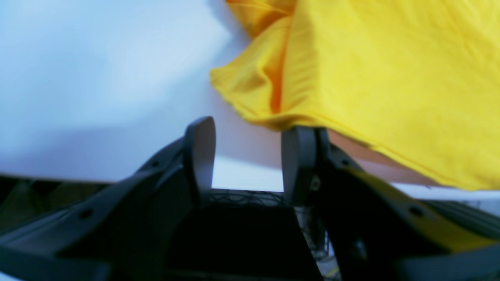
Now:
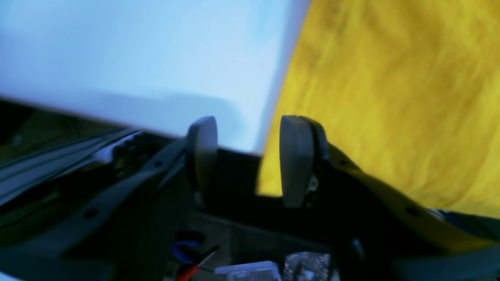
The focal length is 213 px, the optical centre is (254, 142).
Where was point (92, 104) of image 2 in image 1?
[50, 171]
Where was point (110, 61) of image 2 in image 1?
[66, 137]
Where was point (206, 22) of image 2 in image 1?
[134, 101]
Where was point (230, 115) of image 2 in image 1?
hidden
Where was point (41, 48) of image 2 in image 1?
[10, 134]
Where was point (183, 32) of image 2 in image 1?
[119, 109]
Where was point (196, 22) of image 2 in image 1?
[127, 102]
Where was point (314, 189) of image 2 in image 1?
on the gripper
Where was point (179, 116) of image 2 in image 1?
[121, 169]
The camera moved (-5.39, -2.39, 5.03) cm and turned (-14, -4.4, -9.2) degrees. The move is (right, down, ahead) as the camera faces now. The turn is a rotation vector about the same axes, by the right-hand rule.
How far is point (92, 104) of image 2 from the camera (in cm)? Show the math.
Match in image 1: (50, 171)
Lens distortion: small
Corrected for the turn = (50, 171) rotated by (14, 4.4, 9.2) degrees = (79, 89)
Parallax in y = 89 - 104 = -15 px
Pixels from centre = 89 - 142 = -53 px
Depth = (focal length * move down - pixels from centre * move ahead) / parallax = (213 * (-2.39) - (-53) * 5.03) / (-15) = (-509.07 - (-266.59)) / (-15) = -242.48 / (-15) = 16.2 cm
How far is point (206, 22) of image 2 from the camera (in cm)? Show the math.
Match in image 1: (134, 101)
Lens distortion: small
Corrected for the turn = (134, 101) rotated by (14, 4.4, 9.2) degrees = (158, 27)
Parallax in x = 158 - 206 = -48 px
Pixels from centre = 158 - 254 = -96 px
Depth = (focal length * move right - pixels from centre * move ahead) / parallax = (213 * (-5.39) - (-96) * 5.03) / (-48) = (-1148.07 - (-482.88)) / (-48) = -665.19 / (-48) = 13.9 cm
